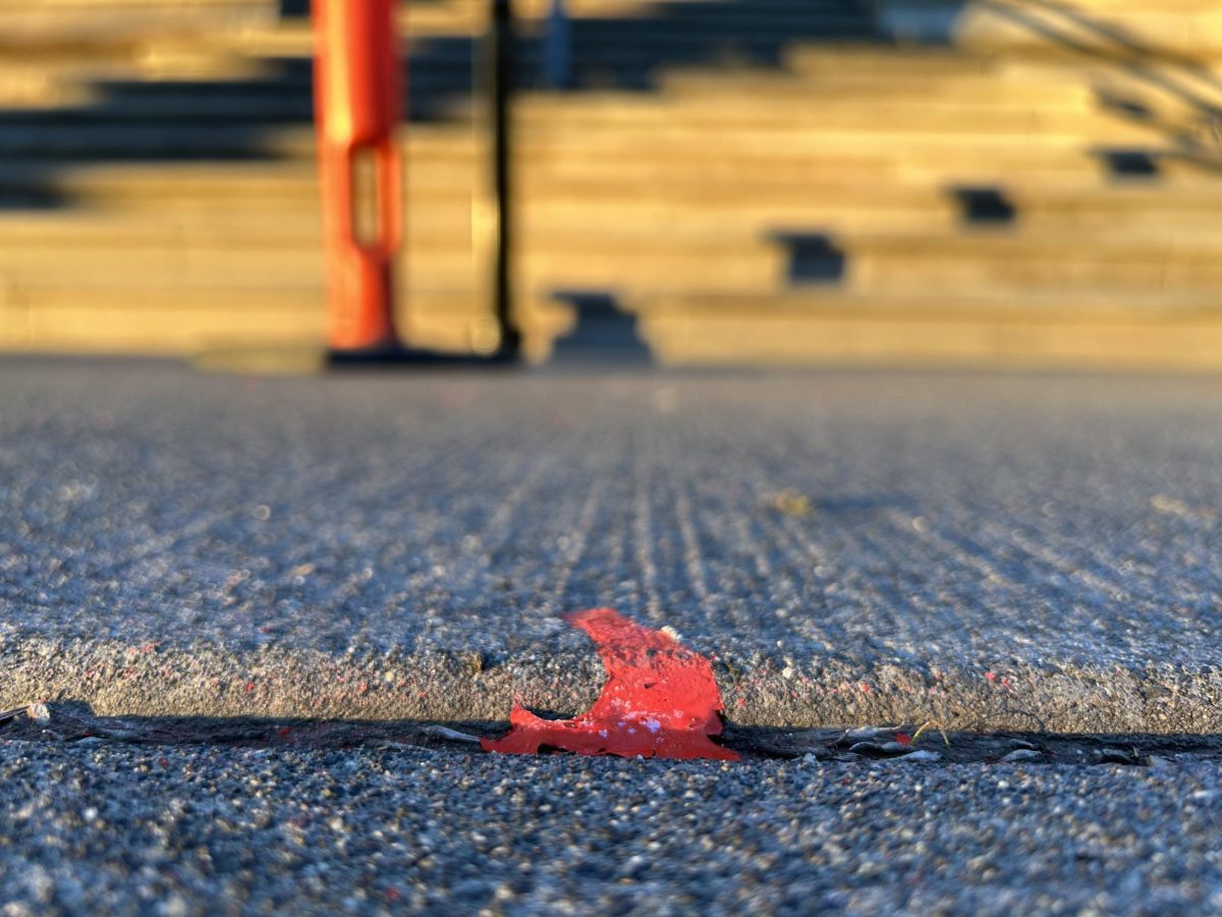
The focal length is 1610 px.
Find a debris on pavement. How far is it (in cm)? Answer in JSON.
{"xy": [631, 701], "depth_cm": 30.5}
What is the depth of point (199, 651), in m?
0.310
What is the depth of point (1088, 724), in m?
0.302
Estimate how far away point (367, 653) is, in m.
0.311
